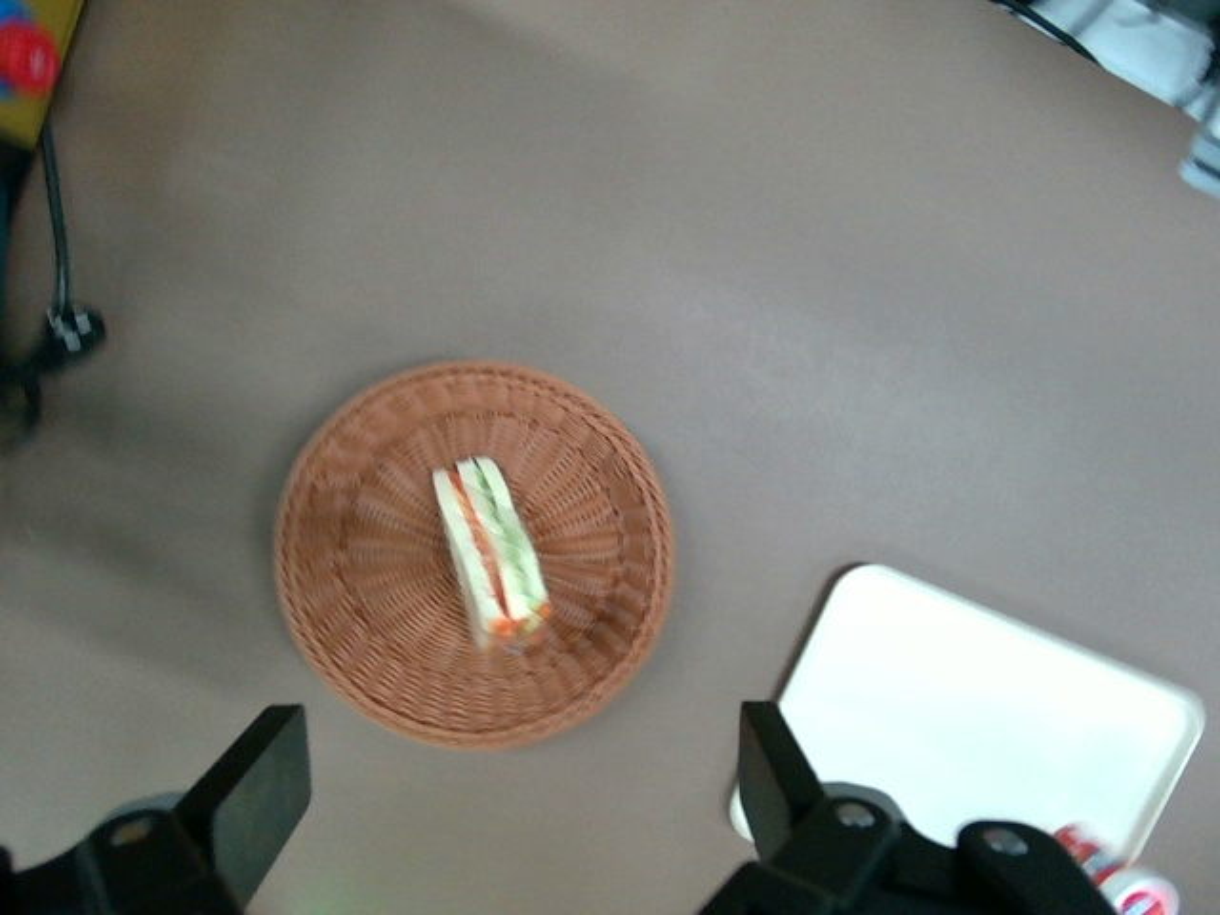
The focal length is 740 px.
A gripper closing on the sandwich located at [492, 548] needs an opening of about 5cm.
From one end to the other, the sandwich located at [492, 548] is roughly 16cm.
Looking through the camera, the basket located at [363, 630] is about 58cm away.
